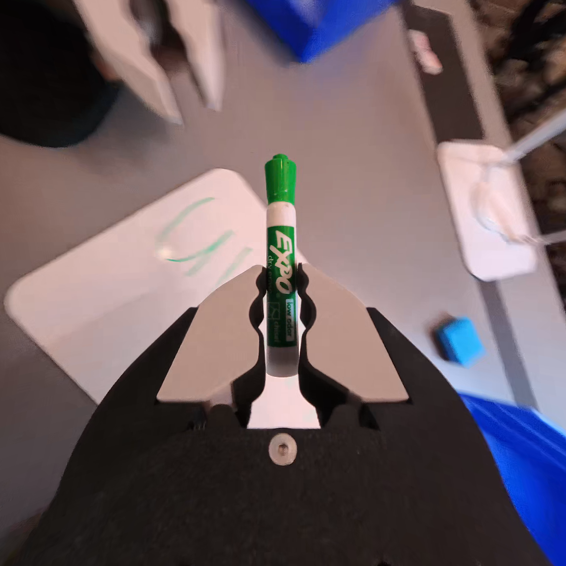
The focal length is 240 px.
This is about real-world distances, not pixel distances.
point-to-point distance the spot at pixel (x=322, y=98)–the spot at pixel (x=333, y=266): 23.0 cm
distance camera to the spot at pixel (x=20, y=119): 19.6 cm
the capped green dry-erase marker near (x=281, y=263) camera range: 12.6 cm
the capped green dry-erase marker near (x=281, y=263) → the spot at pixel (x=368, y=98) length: 36.3 cm
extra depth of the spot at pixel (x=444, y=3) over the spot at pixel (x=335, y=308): 34.8 cm
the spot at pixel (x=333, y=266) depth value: 28.8 cm
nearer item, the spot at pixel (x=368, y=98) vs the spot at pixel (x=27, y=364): The spot at pixel (x=27, y=364)
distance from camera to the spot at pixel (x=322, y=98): 32.0 cm
